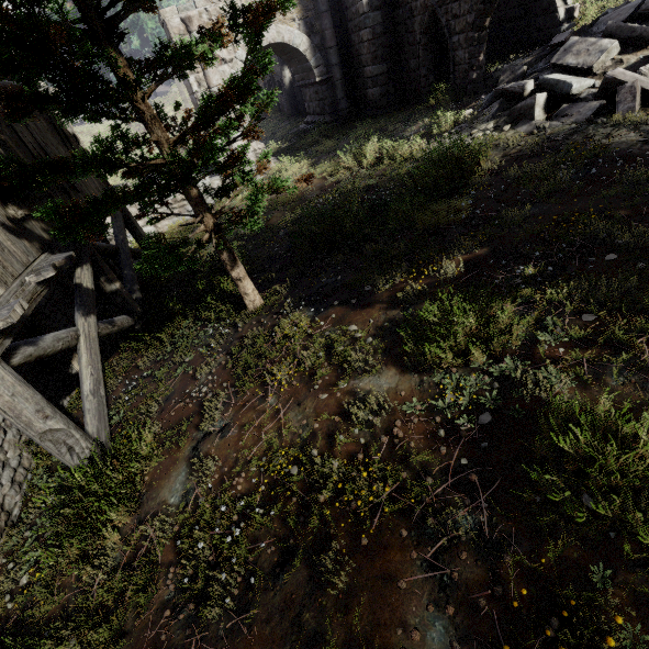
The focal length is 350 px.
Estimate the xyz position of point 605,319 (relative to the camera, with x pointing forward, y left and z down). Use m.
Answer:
(3.95, -3.09, -0.06)

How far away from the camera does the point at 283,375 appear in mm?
5253

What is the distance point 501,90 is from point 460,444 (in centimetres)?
1033

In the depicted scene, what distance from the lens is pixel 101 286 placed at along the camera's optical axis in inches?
326

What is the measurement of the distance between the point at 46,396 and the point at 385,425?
7.97 metres

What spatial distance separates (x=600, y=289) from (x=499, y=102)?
796 cm

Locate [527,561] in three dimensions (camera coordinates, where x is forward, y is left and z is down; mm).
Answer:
(2679, -1522, 1783)

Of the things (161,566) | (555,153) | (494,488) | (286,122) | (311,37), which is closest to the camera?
(494,488)

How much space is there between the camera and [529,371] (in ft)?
12.0

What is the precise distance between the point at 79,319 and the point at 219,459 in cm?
423

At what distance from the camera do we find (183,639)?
3291 mm

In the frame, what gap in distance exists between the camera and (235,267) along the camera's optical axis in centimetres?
691

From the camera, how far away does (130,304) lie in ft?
28.6

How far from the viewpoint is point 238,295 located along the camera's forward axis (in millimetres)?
8435

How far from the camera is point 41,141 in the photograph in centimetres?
781

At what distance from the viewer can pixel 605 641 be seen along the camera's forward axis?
2.21 meters

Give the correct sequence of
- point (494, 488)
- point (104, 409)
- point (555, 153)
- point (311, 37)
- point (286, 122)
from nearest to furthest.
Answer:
point (494, 488) → point (104, 409) → point (555, 153) → point (311, 37) → point (286, 122)

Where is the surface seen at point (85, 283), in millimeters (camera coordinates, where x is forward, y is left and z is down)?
(7060, 4899, -825)

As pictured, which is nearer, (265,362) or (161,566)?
(161,566)

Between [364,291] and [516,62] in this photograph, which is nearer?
[364,291]

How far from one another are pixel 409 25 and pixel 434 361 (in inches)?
591

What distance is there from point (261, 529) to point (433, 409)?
231cm
